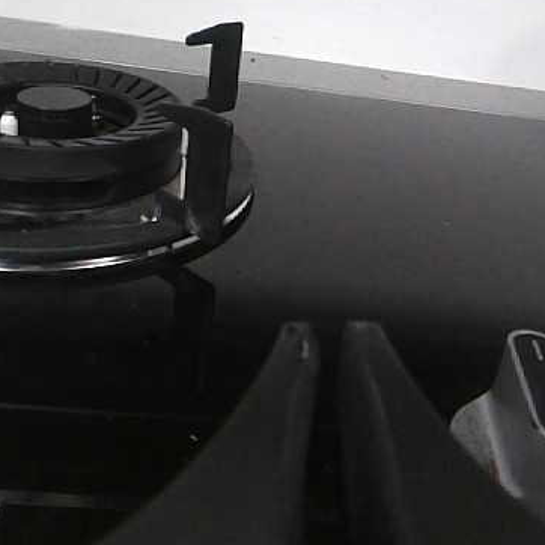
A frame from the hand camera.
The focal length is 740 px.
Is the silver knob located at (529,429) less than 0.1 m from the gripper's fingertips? Yes.
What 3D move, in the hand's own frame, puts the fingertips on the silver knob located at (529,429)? Right: 0.047 m; down: 0.049 m; forward: 0.046 m.
